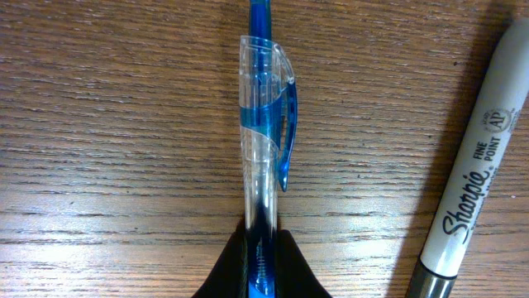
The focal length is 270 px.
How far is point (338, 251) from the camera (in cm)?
10.3
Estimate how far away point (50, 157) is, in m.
0.080
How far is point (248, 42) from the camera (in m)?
0.072
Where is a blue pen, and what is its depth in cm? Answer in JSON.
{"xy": [267, 83], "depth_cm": 7.5}
